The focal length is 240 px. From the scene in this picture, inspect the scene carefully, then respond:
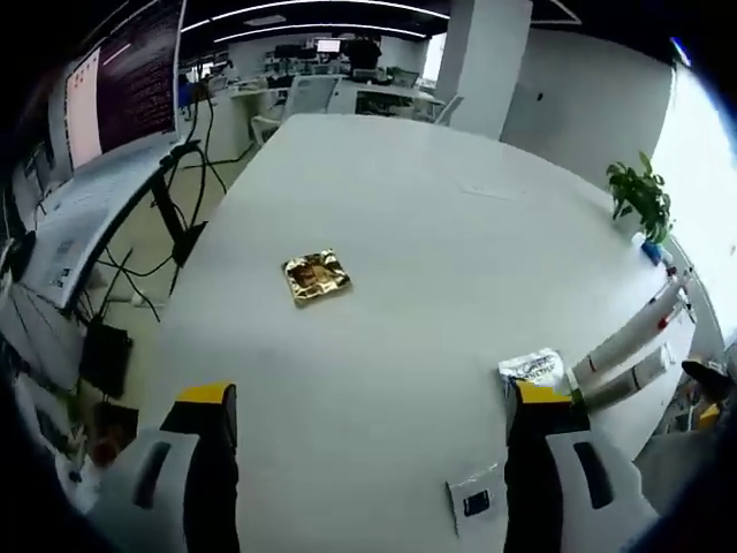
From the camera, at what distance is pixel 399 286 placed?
0.267m

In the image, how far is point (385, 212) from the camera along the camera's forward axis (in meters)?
0.357

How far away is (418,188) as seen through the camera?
0.424 m

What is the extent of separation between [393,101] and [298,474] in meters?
3.338

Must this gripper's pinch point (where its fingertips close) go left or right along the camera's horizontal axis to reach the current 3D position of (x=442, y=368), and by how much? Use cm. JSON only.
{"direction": "right", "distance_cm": 6.7}

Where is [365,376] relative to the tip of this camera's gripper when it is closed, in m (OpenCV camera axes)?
(-0.004, 0.035, 0.073)

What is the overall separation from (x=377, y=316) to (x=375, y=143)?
510mm

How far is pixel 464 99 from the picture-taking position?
2.116 m

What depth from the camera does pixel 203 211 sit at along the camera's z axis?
1479 millimetres

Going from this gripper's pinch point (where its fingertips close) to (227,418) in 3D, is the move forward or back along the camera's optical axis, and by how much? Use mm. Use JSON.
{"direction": "back", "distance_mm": 55}

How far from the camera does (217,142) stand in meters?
1.757

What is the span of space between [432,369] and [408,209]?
25.1 cm

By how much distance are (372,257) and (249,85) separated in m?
2.718

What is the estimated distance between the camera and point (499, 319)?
9.86 inches

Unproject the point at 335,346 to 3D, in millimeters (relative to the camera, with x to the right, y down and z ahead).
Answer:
(-34, 63, 212)

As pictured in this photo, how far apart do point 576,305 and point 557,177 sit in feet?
2.705

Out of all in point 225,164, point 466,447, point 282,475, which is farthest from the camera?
point 225,164

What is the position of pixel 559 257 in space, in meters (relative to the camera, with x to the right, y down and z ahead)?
(0.343, -0.034, 0.354)

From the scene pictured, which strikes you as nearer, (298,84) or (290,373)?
(290,373)

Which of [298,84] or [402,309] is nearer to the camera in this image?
[402,309]

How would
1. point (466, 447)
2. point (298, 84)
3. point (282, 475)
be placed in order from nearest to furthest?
point (282, 475) < point (466, 447) < point (298, 84)

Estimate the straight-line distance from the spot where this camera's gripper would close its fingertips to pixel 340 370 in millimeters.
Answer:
84

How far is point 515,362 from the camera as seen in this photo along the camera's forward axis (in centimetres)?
21.5

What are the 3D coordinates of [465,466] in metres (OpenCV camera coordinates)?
(0.077, 0.159, 0.147)

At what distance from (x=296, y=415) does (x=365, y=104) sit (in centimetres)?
325.2

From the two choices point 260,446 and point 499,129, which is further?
point 499,129

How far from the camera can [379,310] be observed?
243 millimetres
